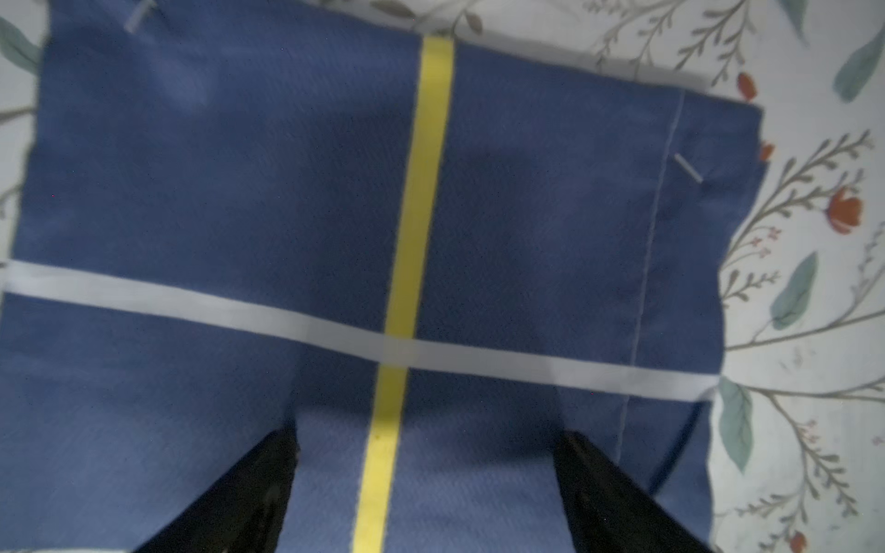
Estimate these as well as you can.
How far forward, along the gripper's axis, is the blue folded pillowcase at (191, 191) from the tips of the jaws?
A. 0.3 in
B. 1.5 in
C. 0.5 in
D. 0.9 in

D

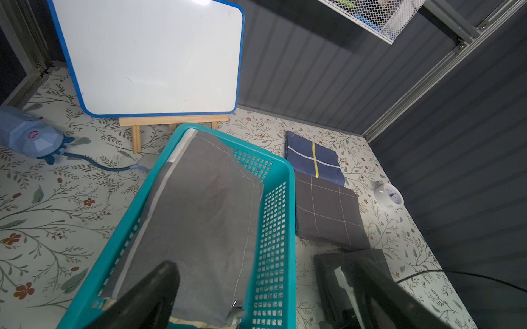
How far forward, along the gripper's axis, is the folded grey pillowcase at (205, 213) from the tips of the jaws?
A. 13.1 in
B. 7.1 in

B

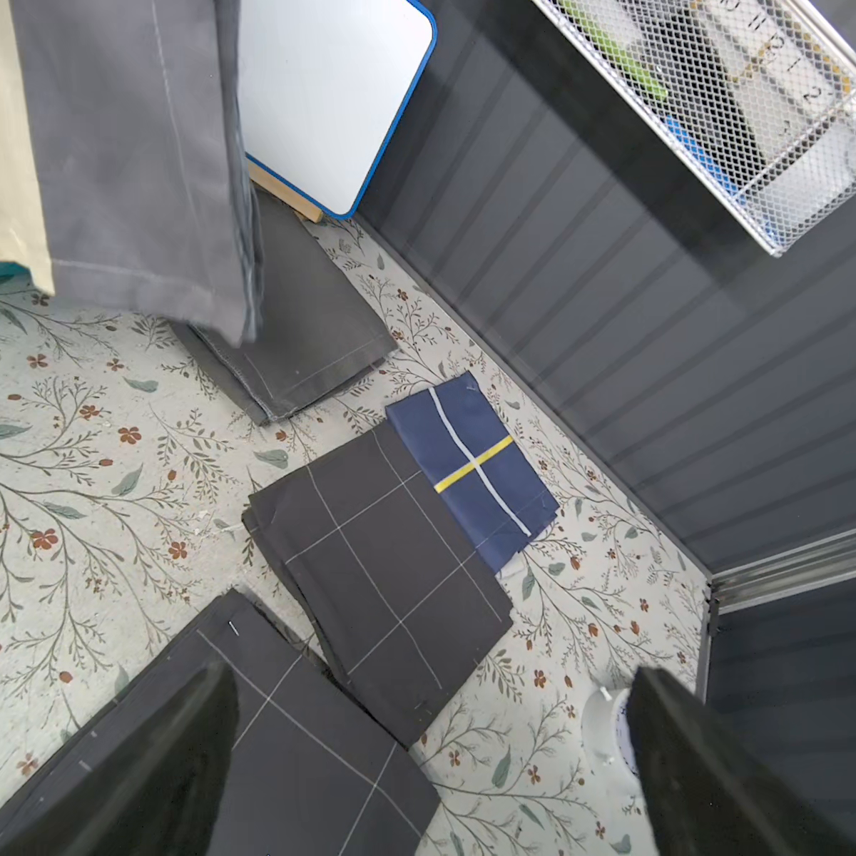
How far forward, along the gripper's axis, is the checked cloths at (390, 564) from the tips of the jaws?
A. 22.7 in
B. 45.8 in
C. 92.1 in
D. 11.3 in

D

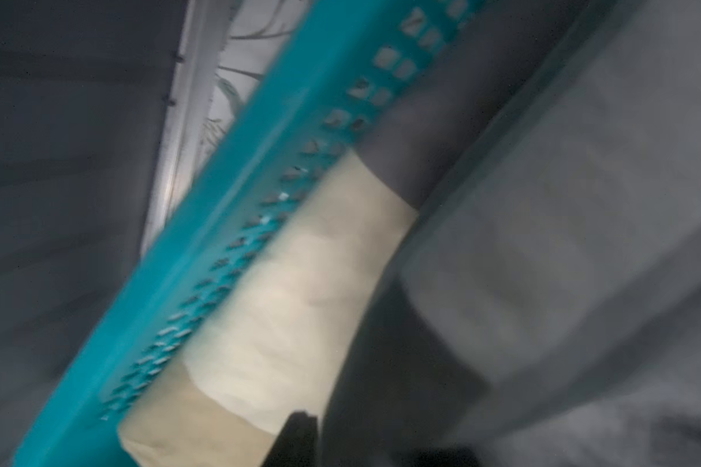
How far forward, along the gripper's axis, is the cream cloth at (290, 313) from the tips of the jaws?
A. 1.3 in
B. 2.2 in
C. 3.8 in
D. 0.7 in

B

